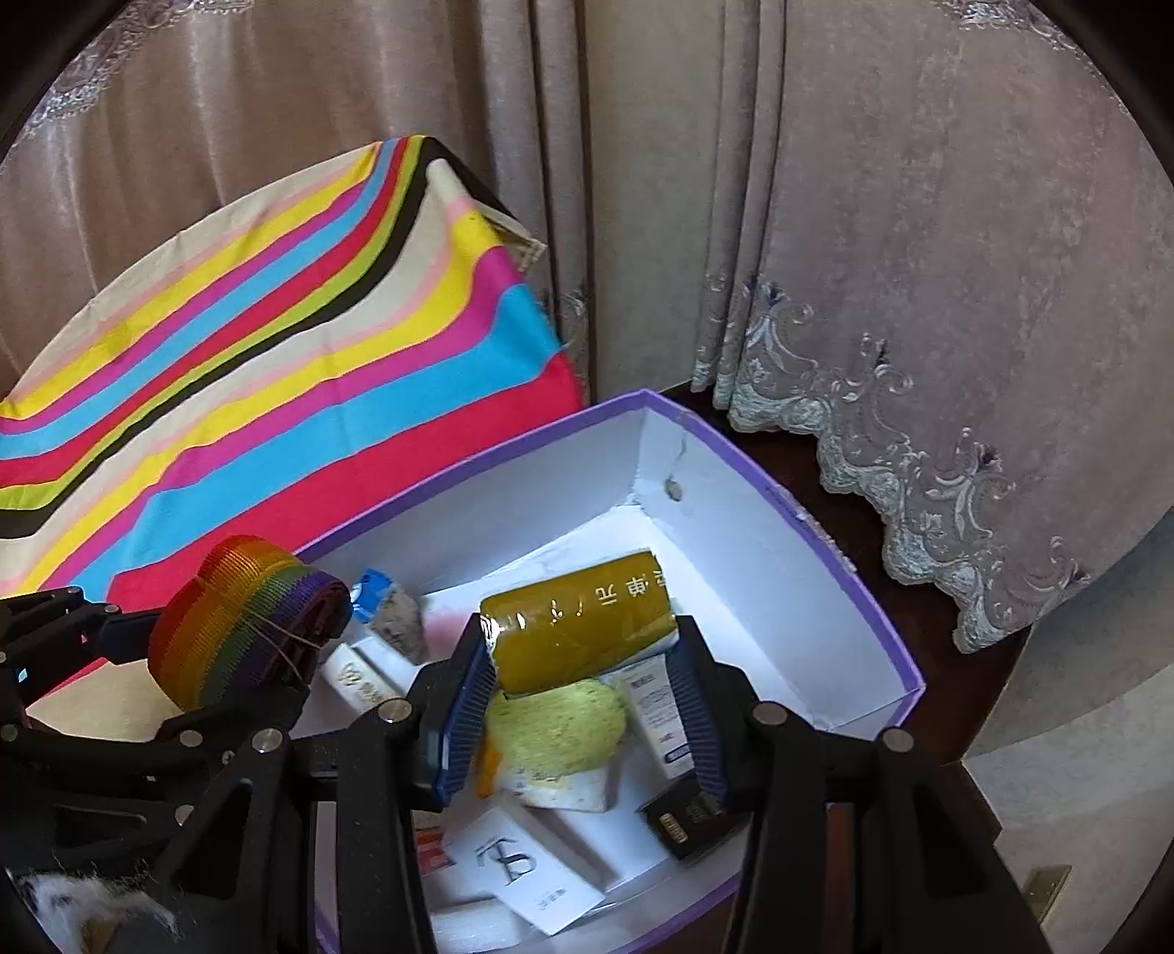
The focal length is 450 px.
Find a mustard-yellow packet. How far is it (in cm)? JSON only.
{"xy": [579, 621], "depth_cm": 10.2}
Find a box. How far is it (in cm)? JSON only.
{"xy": [807, 529], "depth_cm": 21.6}
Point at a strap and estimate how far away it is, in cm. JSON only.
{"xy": [243, 616], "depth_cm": 11.4}
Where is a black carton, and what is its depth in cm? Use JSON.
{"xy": [686, 812], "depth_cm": 19.6}
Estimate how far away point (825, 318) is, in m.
0.72
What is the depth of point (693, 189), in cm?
68.4
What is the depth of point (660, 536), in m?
0.35
